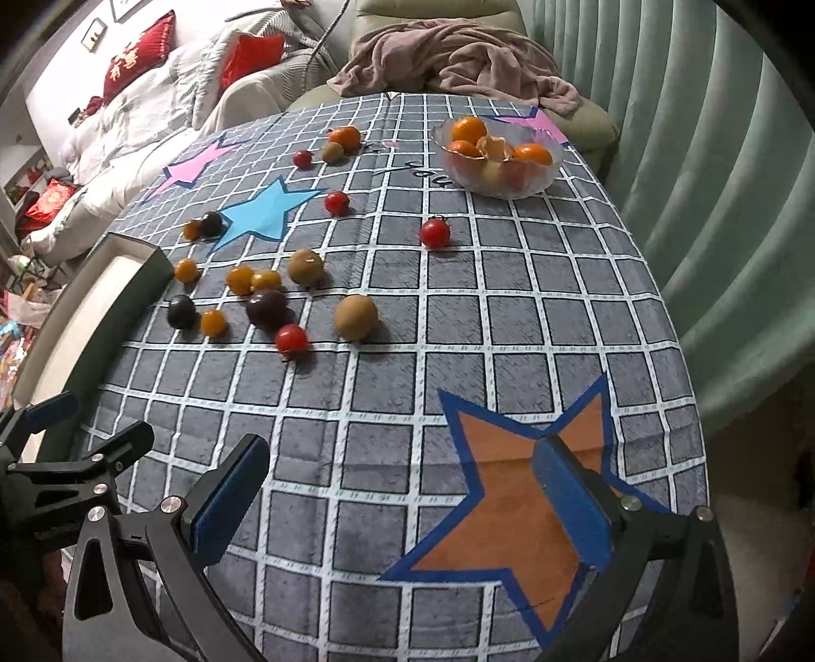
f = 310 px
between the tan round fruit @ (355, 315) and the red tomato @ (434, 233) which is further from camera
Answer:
the red tomato
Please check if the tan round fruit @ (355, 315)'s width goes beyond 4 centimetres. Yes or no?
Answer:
no
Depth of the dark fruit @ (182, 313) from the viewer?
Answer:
about 19.6 centimetres
